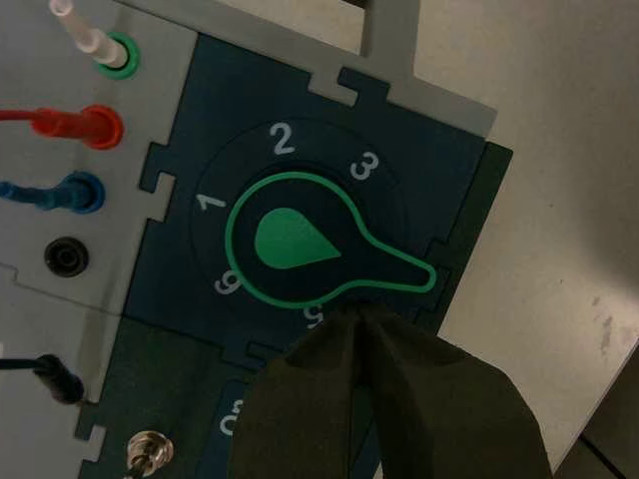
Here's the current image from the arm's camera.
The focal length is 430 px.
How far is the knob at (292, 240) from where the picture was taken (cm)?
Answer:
Around 12.8 centimetres.
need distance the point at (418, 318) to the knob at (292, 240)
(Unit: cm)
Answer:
Around 5.9 centimetres.
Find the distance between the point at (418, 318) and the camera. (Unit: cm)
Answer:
Around 15.6 centimetres.
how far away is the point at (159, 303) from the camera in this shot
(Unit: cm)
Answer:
Around 15.3 centimetres.
